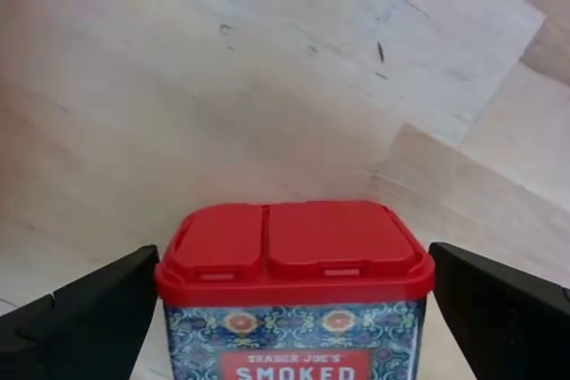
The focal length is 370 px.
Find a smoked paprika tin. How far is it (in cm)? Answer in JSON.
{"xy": [295, 281], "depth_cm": 8.2}
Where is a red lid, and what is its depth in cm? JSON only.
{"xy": [314, 253], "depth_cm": 8.6}
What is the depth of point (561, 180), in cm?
12.2
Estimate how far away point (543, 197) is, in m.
0.124
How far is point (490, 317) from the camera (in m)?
0.088
